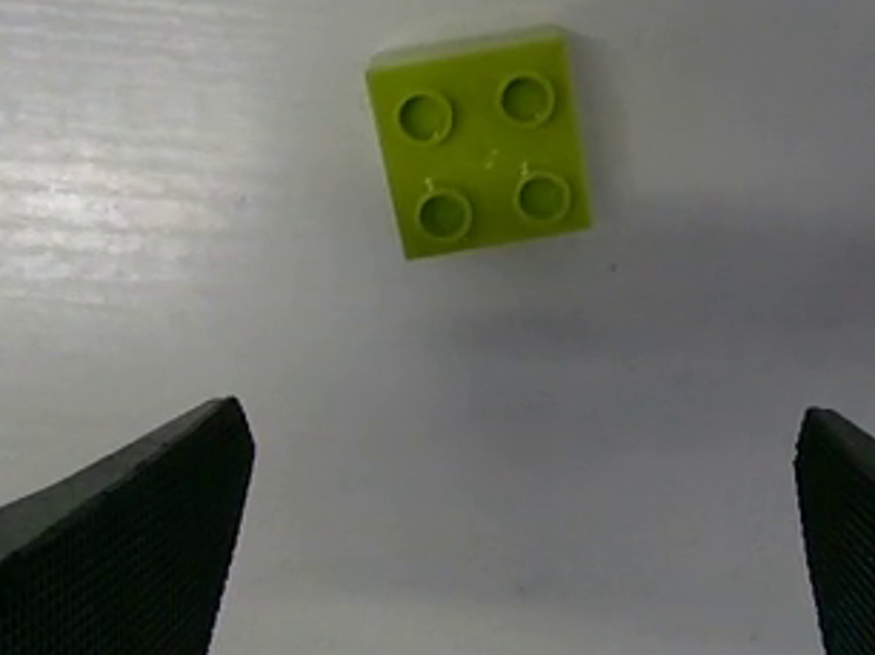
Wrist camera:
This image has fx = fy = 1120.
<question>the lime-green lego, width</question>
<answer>Roughly 31mm.</answer>
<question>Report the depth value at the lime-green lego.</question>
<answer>Roughly 177mm.</answer>
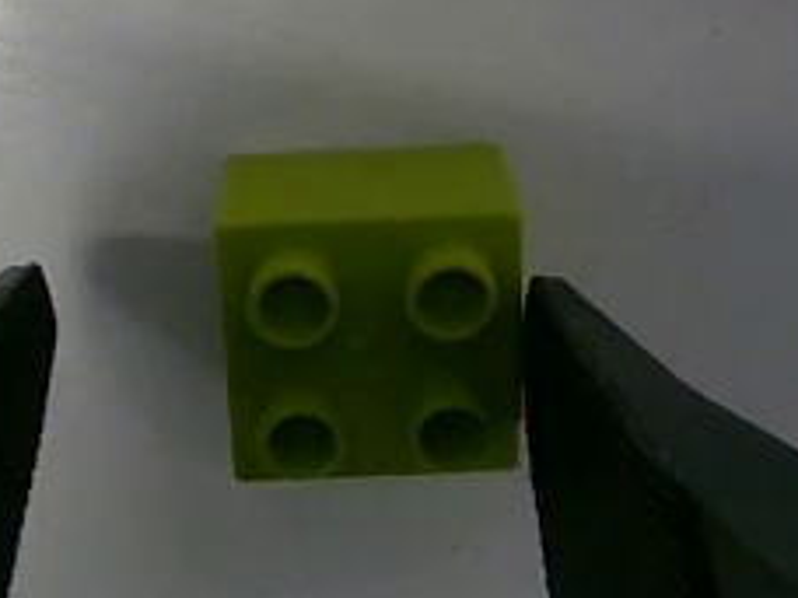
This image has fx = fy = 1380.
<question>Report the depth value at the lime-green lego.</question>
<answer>Roughly 139mm.</answer>
